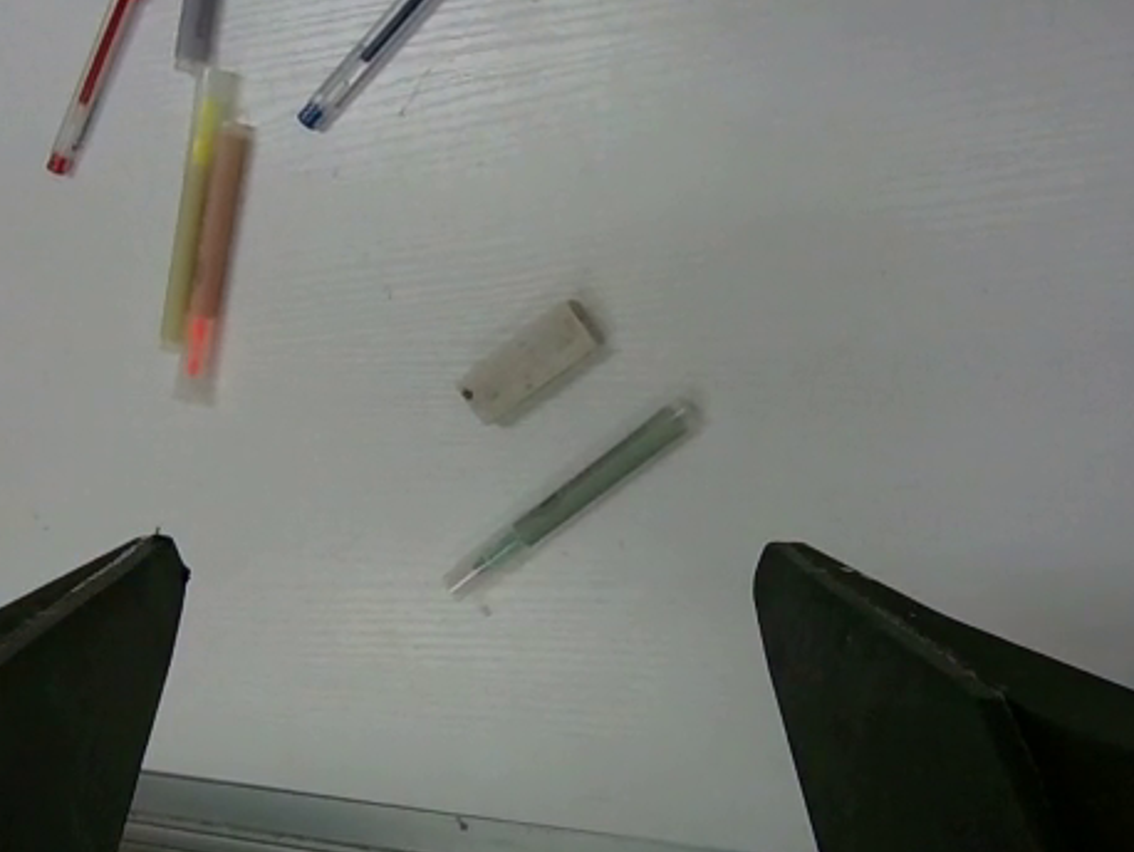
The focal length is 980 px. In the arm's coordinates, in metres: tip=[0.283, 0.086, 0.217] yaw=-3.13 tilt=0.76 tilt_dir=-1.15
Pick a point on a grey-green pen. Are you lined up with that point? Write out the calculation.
Grey-green pen: at (672, 422)
Spot straight below the gripper: (685, 383)
Gap right in the image ≈ -0.004 m
Gap up in the image ≈ -0.013 m
Image right, in the arm's axes = (cos(yaw), sin(yaw)) = (cos(-3.13), sin(-3.13)) = (-1.000, -0.012)
Image up, in the arm's axes = (-sin(yaw), cos(yaw)) = (0.012, -1.000)
Move = gap right × image right + gap up × image up = -0.004 × (-1.000, -0.012) + (-0.013) × (0.012, -1.000) = (0.004, 0.013) m
Target = tip + move = (0.283, 0.086) + (0.004, 0.013) = (0.287, 0.099) m
Distance to move = √(0.004² + 0.013²) = 0.014 m
Lined up (within 0.02 m)? 0.014 < 0.02, so yes
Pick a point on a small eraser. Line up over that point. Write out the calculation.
Small eraser: at (560, 340)
Spot straight below the gripper: (685, 383)
Gap right in the image ≈ -0.044 m
Gap up in the image ≈ 0.016 m
Image right, in the arm's axes = (cos(yaw), sin(yaw)) = (cos(-3.13), sin(-3.13)) = (-1.000, -0.012)
Image up, in the arm's axes = (-sin(yaw), cos(yaw)) = (0.012, -1.000)
Move = gap right × image right + gap up × image up = -0.044 × (-1.000, -0.012) + 0.016 × (0.012, -1.000) = (0.044, -0.015) m
Target = tip + move = (0.283, 0.086) + (0.044, -0.015) = (0.327, 0.071) m
Distance to move = √(0.044² + (-0.015)²) = 0.046 m
Lined up before the move (within 0.02 m)? 0.046 ≥ 0.02, so no
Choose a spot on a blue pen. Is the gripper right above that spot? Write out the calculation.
Blue pen: at (325, 107)
Spot straight below the gripper: (685, 383)
Gap right in the image ≈ -0.140 m
Gap up in the image ≈ 0.103 m
Image right, in the arm's axes = (cos(yaw), sin(yaw)) = (cos(-3.13), sin(-3.13)) = (-1.000, -0.012)
Image up, in the arm's axes = (-sin(yaw), cos(yaw)) = (0.012, -1.000)
Move = gap right × image right + gap up × image up = -0.140 × (-1.000, -0.012) + 0.103 × (0.012, -1.000) = (0.141, -0.101) m
Target = tip + move = (0.283, 0.086) + (0.141, -0.101) = (0.424, -0.015) m
Distance to move = √(0.141² + (-0.101)²) = 0.173 m
Lined up (within 0.02 m)? 0.173 ≥ 0.02, so no
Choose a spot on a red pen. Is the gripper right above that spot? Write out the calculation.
Red pen: at (92, 82)
Spot straight below the gripper: (685, 383)
Gap right in the image ≈ -0.250 m
Gap up in the image ≈ 0.119 m
Image right, in the arm's axes = (cos(yaw), sin(yaw)) = (cos(-3.13), sin(-3.13)) = (-1.000, -0.012)
Image up, in the arm's axes = (-sin(yaw), cos(yaw)) = (0.012, -1.000)
Move = gap right × image right + gap up × image up = -0.250 × (-1.000, -0.012) + 0.119 × (0.012, -1.000) = (0.251, -0.116) m
Target = tip + move = (0.283, 0.086) + (0.251, -0.116) = (0.534, -0.030) m
Distance to move = √(0.251² + (-0.116)²) = 0.277 m
Lined up (within 0.02 m)? 0.277 ≥ 0.02, so no
